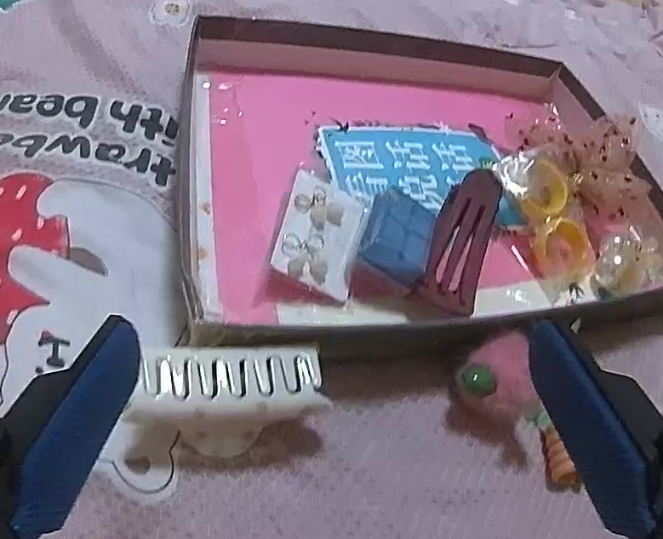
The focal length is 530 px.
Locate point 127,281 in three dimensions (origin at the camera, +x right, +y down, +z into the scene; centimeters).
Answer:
(-9.3, 0.7, 22.7)

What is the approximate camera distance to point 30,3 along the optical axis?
320mm

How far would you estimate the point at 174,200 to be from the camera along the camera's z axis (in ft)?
0.860

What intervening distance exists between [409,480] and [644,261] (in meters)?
0.193

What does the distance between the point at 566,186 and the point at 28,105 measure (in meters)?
0.331

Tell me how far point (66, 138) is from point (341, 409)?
206 millimetres

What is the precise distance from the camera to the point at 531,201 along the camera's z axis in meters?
0.282

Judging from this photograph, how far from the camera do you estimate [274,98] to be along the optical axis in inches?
12.86

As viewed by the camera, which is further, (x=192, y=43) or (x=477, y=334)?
(x=192, y=43)

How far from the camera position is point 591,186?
0.298 m

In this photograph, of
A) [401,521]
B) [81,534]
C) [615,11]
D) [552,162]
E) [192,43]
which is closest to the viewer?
[81,534]

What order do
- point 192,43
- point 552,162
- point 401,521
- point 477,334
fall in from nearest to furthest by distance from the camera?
point 401,521, point 477,334, point 192,43, point 552,162

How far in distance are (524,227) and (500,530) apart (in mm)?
183

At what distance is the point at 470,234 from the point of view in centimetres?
28.4

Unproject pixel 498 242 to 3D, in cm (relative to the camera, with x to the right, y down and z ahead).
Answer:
(9.6, -1.4, 29.3)

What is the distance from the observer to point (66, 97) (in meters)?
0.276

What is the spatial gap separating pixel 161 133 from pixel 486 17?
13.81 inches

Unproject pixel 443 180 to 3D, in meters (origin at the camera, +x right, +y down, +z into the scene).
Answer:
(0.069, -0.053, 0.312)

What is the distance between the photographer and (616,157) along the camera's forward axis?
0.308 metres

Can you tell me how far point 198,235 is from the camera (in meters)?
0.250

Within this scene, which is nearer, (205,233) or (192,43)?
(205,233)

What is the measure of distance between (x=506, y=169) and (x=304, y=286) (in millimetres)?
137

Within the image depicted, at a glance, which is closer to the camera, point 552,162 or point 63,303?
point 63,303
